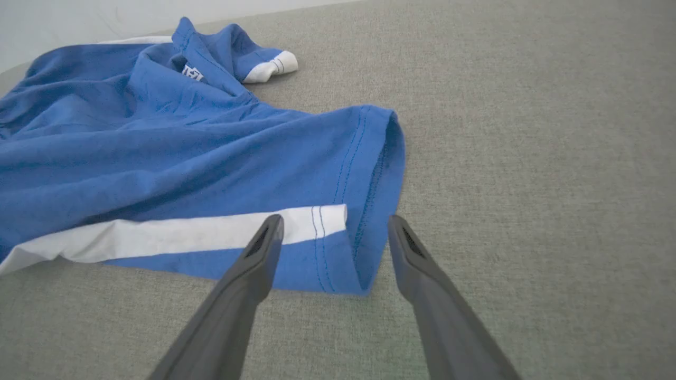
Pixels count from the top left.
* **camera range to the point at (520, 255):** 126 millimetres
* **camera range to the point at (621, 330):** 106 millimetres
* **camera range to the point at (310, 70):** 221 millimetres
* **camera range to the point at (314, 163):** 162 millimetres
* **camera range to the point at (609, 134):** 151 millimetres
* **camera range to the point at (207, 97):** 196 millimetres
